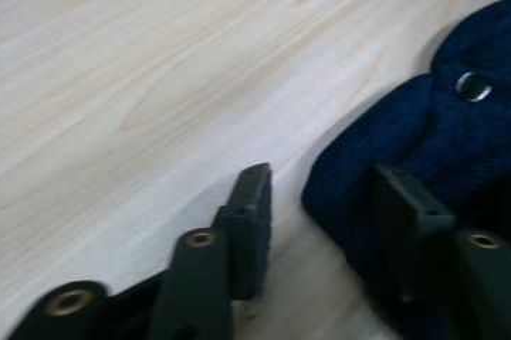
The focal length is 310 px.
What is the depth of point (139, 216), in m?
0.108
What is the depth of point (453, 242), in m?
0.067
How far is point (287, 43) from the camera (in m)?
0.144
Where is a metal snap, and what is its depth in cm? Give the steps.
Pixel: (473, 87)
Opposite edges: (456, 87), (491, 87)
Size in pixels = 491 − 456 = 35 px
Real size ≈ 1.2 cm
Distance = focal length × real size ÷ size in pixels = 310 × 1.2 ÷ 35 = 10.6 cm
